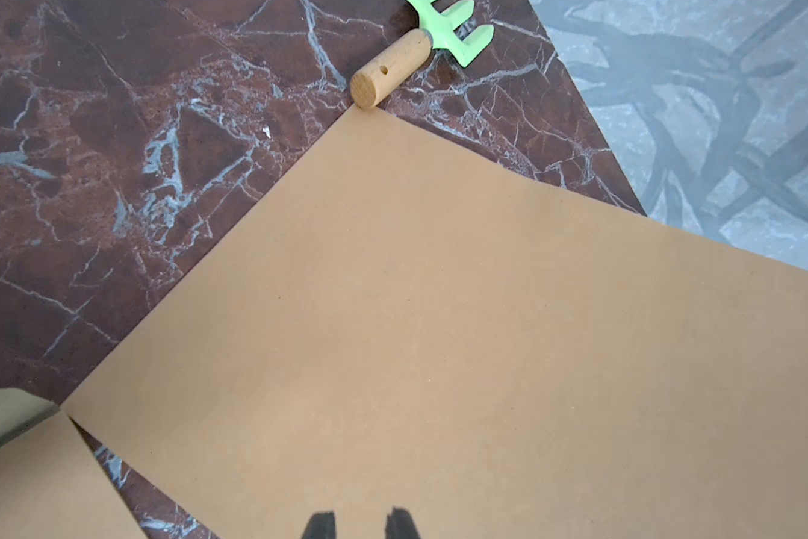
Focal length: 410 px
> State the lateral offset of the green garden fork with respect to the gripper tips. Roughly is fine.
right: 19mm
> Advance the TCP 120mm along its approach direction: would it remain short of the green garden fork?
(A) No
(B) Yes
B
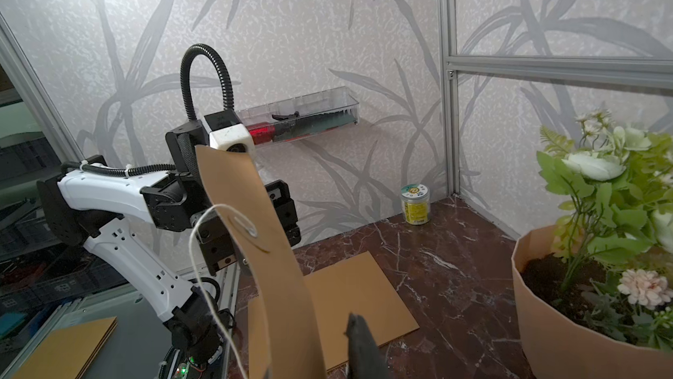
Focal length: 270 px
> State the lateral offset of the flower pot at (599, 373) with respect to the gripper tips.
(A) right: 319mm
(B) left: 319mm
A
> Advance the TCP 93mm along its approach direction: would it remain short of the flower pot?
(A) Yes
(B) No
A
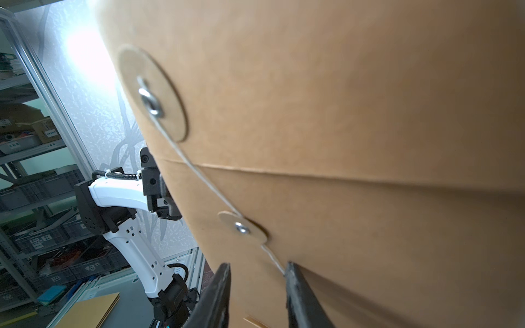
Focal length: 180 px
> State the lateral offset of the ribbed hose at (115, 175) with respect to the gripper tips.
(A) left: 289mm
(B) right: 289mm
A
> Advance the TCP 100mm along its approach direction: would it remain short of the ribbed hose at (115, 175)?
(A) No
(B) Yes
B
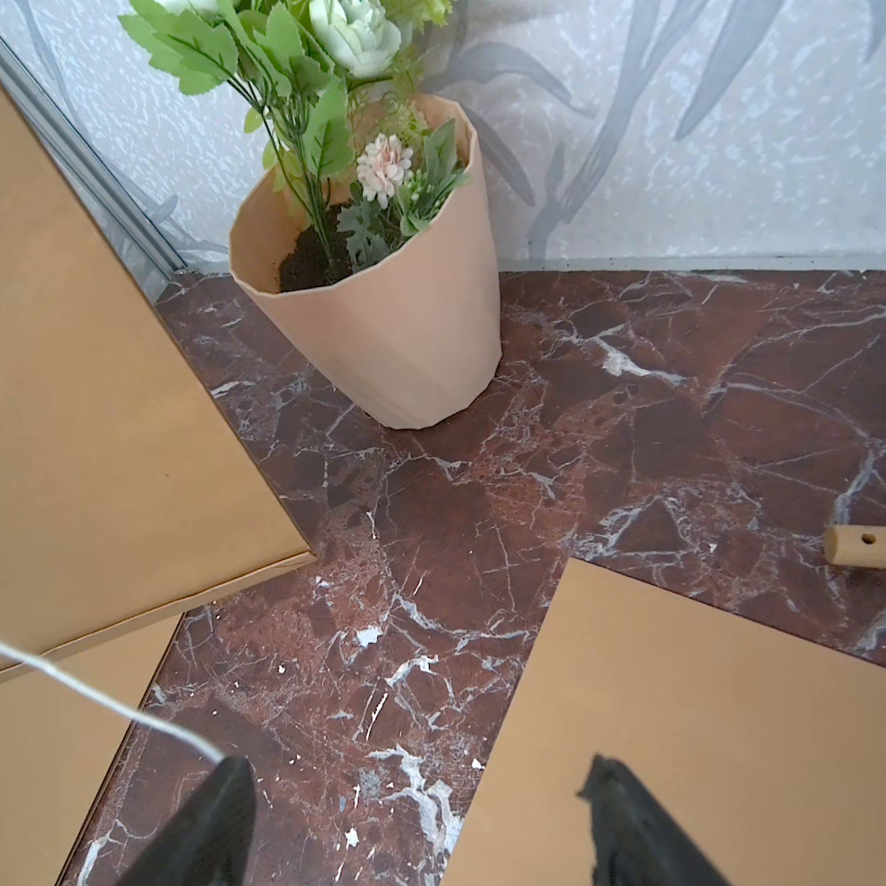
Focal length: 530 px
> State the lateral offset of the flower pot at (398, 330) with respect to the gripper tips. Roughly is fine.
left: 15mm
> Advance the TCP 760mm along its approach direction: would it remain short of the flower pot?
(A) Yes
(B) No
B
